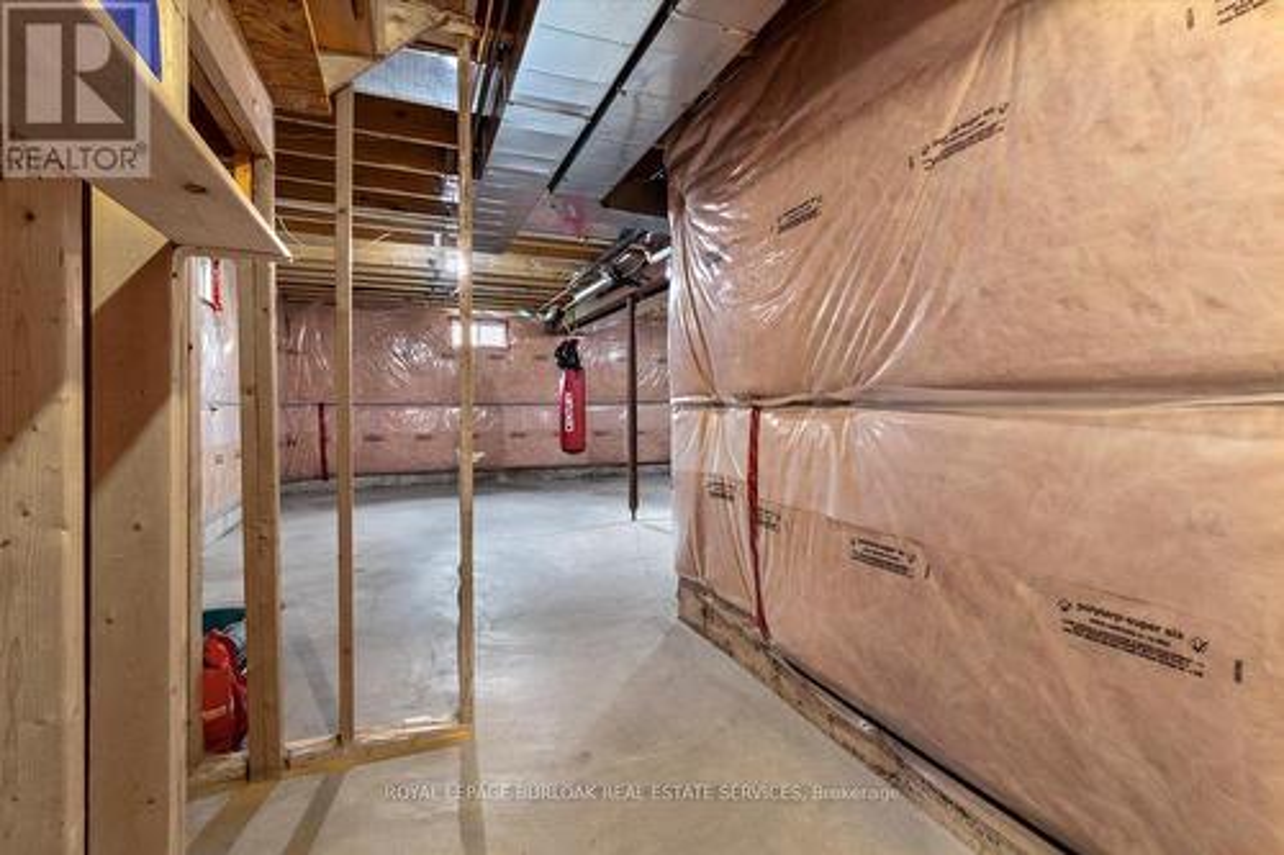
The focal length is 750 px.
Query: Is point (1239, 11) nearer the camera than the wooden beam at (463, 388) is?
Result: Yes.
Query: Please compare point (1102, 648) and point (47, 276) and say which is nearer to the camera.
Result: Point (47, 276).
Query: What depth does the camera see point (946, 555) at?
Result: 2.17 m.
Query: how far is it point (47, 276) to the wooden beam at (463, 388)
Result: 1.18 m.
